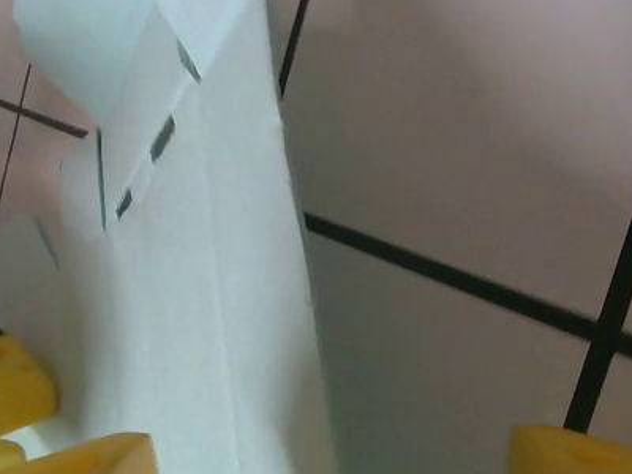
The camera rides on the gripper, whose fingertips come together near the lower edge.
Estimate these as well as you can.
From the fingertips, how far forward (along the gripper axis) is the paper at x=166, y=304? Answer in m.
0.094
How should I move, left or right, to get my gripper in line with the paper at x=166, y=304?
left
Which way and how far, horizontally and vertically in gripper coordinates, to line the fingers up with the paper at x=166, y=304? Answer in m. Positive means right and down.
-0.048, 0.034
